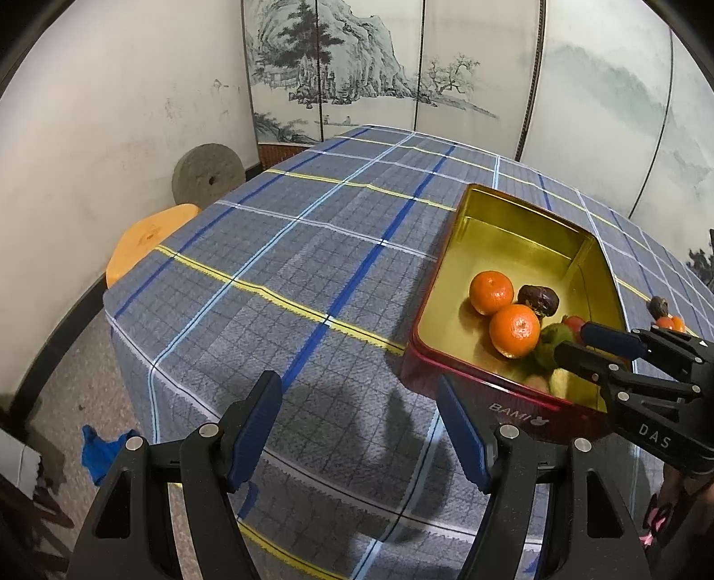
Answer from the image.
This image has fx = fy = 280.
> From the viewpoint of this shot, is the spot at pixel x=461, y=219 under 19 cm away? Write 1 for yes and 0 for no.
0
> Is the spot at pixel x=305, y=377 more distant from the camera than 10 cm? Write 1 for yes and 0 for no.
1
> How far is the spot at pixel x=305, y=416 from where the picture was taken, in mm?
156 mm from the camera.
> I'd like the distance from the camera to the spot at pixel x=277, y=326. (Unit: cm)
Close to 20.6 cm.
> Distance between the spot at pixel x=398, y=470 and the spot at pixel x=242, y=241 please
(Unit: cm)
Around 26.3 cm.
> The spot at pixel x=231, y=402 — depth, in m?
Depth: 0.159 m.
